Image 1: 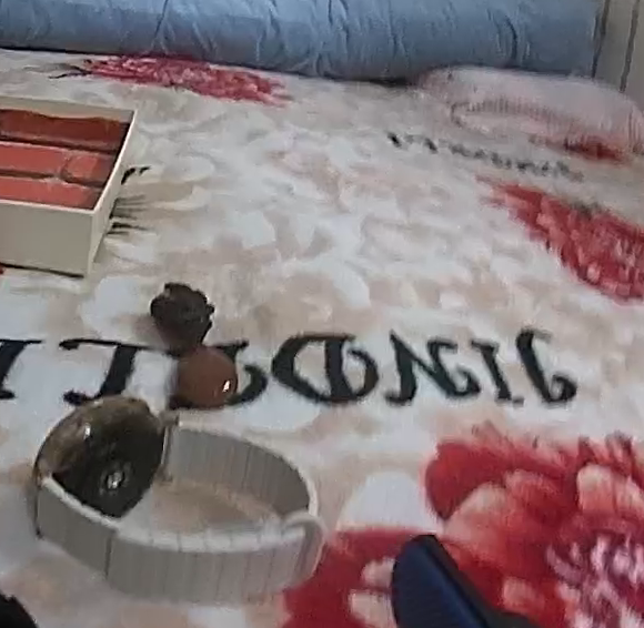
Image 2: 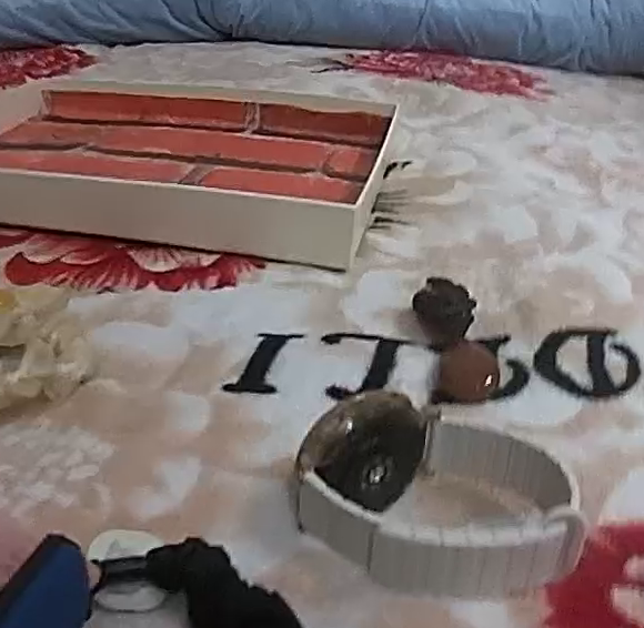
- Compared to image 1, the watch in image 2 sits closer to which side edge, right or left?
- Right
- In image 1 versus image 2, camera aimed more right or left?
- Right
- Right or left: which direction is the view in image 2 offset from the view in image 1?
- Left
